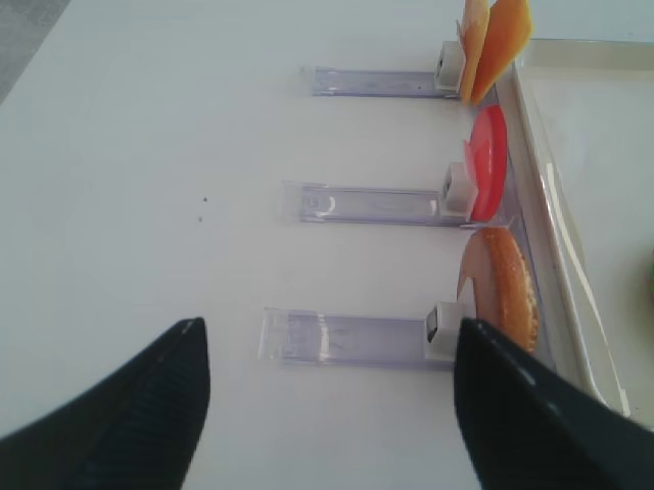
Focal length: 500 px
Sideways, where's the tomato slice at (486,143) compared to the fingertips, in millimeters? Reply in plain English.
To be in line with the tomato slice at (486,143), the fingertips should slide 112 millimeters right.
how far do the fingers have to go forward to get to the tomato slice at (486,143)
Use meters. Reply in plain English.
Only counting the approach direction, the tomato slice at (486,143) is forward of the fingertip plane by 0.242 meters.
